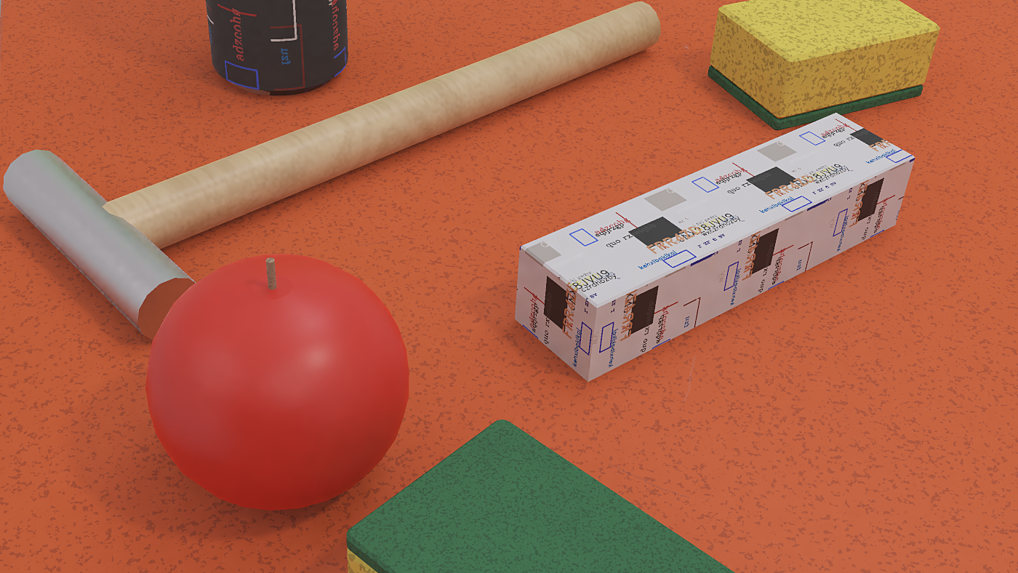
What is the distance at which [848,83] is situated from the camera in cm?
61.7

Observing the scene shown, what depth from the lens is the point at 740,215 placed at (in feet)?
1.611

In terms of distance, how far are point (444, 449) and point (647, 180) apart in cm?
19.4

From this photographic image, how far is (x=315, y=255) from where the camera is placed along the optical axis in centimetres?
51.8

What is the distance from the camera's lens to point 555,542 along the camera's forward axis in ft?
1.198

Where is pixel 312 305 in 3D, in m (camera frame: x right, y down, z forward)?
(-0.059, 0.006, 0.376)

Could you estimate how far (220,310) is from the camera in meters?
0.373

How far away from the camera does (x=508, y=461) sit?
39.0 centimetres

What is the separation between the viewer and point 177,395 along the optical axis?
0.370 m

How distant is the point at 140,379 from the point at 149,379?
0.074 metres

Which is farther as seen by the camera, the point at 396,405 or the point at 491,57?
the point at 491,57

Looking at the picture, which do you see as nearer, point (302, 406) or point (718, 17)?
point (302, 406)

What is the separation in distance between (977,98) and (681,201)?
0.790 ft

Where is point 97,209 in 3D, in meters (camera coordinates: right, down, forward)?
(-0.160, -0.030, 0.490)

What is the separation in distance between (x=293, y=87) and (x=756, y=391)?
0.910ft

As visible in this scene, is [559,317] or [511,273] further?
[511,273]

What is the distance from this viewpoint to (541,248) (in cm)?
46.8

